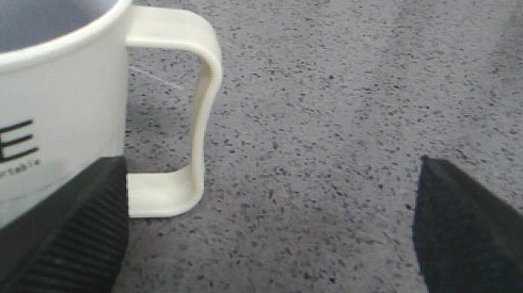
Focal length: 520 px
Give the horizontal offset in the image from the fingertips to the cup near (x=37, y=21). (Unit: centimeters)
About 8.1 centimeters to the left, I think.
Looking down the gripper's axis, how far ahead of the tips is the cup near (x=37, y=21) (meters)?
Still 0.073 meters.
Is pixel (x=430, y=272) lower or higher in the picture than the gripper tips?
In the picture, pixel (x=430, y=272) appears lower than the gripper tips.
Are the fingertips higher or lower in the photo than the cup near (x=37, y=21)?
The fingertips are lower in the photo.
